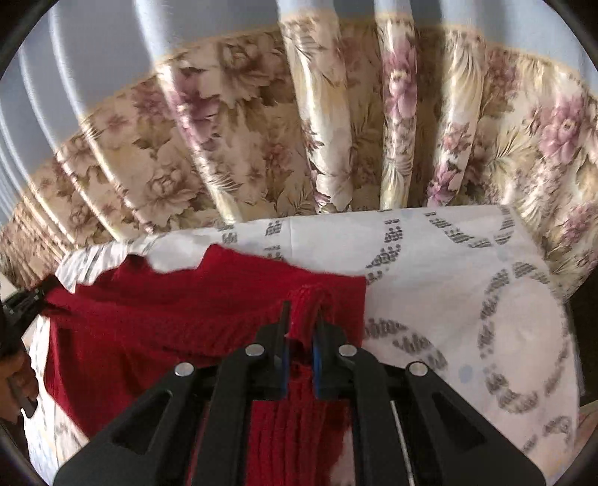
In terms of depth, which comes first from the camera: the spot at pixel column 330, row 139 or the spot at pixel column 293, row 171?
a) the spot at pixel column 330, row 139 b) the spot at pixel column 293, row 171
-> a
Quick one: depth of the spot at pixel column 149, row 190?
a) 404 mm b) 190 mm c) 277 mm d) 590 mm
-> a
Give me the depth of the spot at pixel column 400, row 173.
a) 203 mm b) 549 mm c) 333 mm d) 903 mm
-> c
